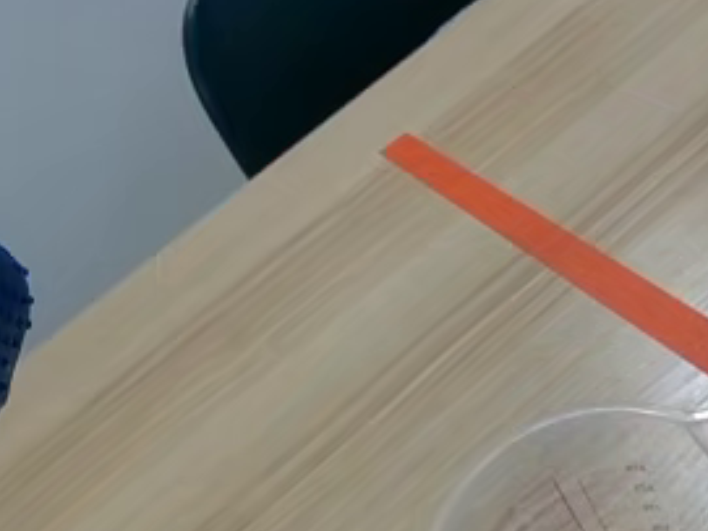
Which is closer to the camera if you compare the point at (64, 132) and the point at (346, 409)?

point at (346, 409)

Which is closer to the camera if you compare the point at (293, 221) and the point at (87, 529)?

point at (87, 529)

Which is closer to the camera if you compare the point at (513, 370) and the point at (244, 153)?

point at (513, 370)

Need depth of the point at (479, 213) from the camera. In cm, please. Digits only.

51.0

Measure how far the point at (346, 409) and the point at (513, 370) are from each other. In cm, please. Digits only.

7.8

